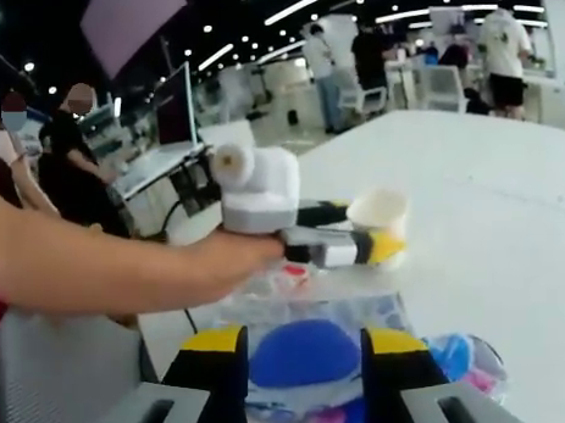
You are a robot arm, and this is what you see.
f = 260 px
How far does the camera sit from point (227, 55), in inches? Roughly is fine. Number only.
184
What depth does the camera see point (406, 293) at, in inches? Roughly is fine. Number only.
10
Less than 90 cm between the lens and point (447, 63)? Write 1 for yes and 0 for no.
0
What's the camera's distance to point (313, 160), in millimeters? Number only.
724
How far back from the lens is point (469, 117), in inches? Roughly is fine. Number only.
29
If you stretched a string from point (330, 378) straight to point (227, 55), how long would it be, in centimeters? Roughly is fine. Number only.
578
